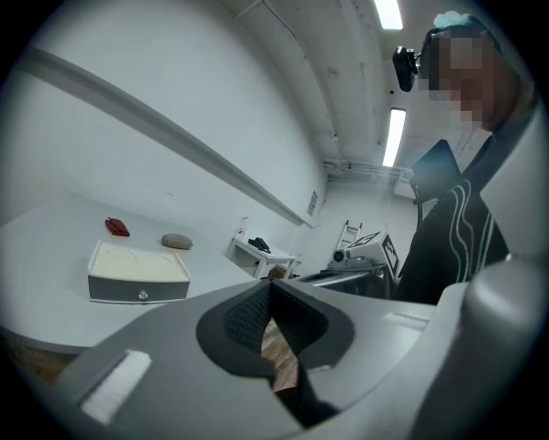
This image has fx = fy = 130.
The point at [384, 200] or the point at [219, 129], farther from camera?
the point at [384, 200]
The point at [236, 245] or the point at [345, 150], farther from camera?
the point at [345, 150]
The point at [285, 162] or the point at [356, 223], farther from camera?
the point at [356, 223]
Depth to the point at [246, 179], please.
about 4.6 feet
